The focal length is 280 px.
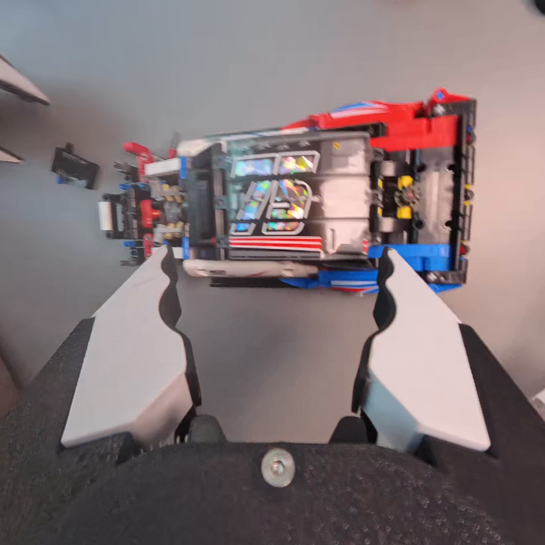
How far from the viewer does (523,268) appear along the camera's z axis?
19.4 cm

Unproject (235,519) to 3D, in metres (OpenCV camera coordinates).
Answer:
(-0.006, 0.038, 0.044)

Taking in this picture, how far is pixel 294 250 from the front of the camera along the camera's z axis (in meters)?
0.163

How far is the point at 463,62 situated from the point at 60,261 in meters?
0.387

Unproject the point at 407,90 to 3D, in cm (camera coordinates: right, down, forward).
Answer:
(9.8, -13.2, 19.9)

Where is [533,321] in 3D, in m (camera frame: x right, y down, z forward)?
(0.186, 0.034, 0.196)

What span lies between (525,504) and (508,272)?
7.82 inches

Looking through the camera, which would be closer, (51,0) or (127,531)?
(127,531)

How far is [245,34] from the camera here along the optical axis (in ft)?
0.730

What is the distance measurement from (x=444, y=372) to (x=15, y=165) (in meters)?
0.400

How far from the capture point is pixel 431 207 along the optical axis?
0.161 meters

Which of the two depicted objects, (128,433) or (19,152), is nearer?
(128,433)

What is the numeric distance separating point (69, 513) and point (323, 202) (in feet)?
0.487

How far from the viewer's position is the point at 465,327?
8.3 cm

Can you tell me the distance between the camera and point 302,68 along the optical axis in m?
0.215

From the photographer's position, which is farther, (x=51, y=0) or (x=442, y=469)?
(x=51, y=0)

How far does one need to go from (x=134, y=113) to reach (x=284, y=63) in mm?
139

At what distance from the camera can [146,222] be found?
0.765ft

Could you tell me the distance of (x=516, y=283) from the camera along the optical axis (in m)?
0.196

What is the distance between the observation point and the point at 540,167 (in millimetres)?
184

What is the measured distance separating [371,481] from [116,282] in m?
0.288
